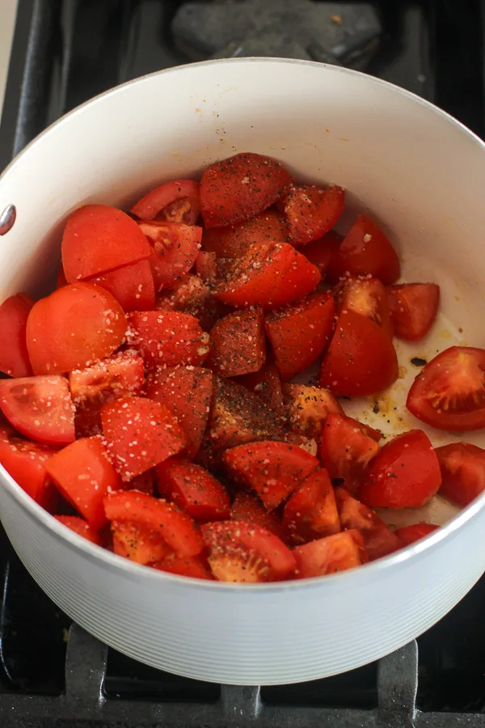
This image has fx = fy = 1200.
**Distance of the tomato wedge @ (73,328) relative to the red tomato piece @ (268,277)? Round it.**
9 cm

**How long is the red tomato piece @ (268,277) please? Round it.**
5 cm

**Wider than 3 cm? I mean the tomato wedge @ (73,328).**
Yes

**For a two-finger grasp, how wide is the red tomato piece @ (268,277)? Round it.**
3 cm

